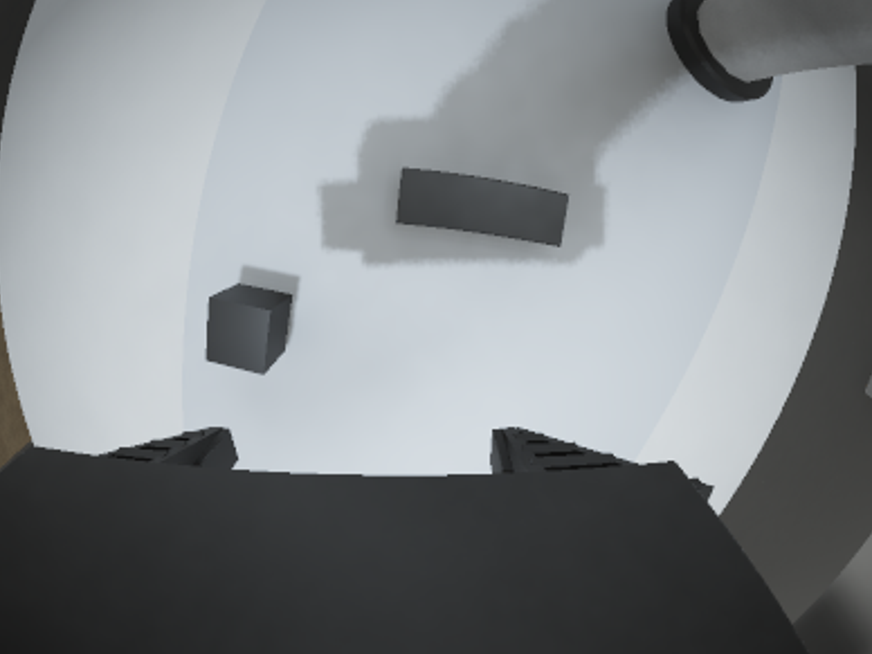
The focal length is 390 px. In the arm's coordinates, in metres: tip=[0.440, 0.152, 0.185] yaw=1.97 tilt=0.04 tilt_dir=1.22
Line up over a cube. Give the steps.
Cube: at (248, 327)
Spot straight below the gripper: (392, 310)
Error right in the picture ≈ -0.075 m
Error up in the picture ≈ 0.005 m (as if seen from straight overhead; perspective puts the point's pixel below the landing spot)
Picture right, in the arm's axes = (cos(yaw), sin(yaw)) = (cos(1.97), sin(1.97)) = (-0.389, 0.921)
Picture up, in the arm's axes = (-sin(yaw), cos(yaw)) = (-0.921, -0.389)
Move = error right × picture right + error up × picture up = -0.075 × (-0.389, 0.921) + 0.005 × (-0.921, -0.389) = (0.025, -0.071) m
New position = tip + move = (0.440, 0.152) + (0.025, -0.071) = (0.465, 0.081) m
Distance to move = √(0.025² + (-0.071)²) = 0.075 m
Lined up to begin with (within 0.02 m)? 0.075 ≥ 0.02, so no
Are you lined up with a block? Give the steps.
Block: at (482, 205)
Spot straight below the gripper: (392, 310)
Error right in the picture ≈ 0.049 m
Error up in the picture ≈ 0.061 m
Picture right, in the arm's axes = (cos(yaw), sin(yaw)) = (cos(1.97), sin(1.97)) = (-0.389, 0.921)
Picture up, in the arm's axes = (-sin(yaw), cos(yaw)) = (-0.921, -0.389)
Move = error right × picture right + error up × picture up = 0.049 × (-0.389, 0.921) + 0.061 × (-0.921, -0.389) = (-0.075, 0.021) m
New position = tip + move = (0.440, 0.152) + (-0.075, 0.021) = (0.365, 0.173) m
Distance to move = √((-0.075)² + 0.021²) = 0.078 m
Lined up (within 0.02 m)? 0.078 ≥ 0.02, so no
